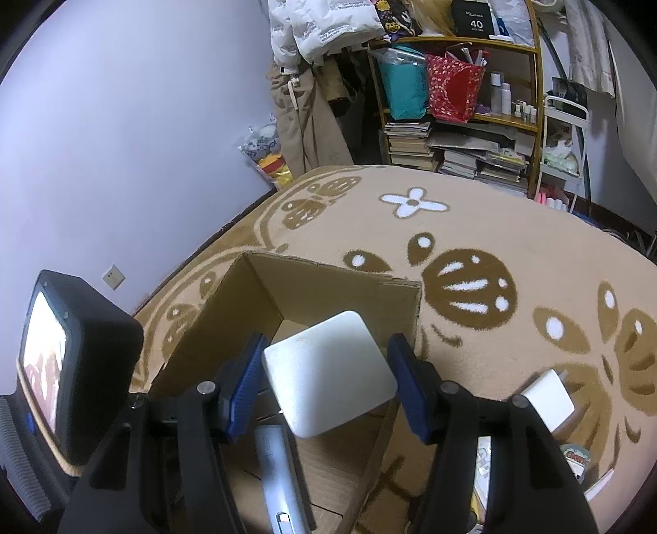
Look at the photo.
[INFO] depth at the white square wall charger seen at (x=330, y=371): 0.099m
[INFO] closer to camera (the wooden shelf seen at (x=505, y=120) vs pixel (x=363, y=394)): Pixel (x=363, y=394)
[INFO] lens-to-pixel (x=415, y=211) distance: 0.362m
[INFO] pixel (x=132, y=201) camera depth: 0.812m
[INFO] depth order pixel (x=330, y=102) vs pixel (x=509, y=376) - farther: Pixel (x=330, y=102)
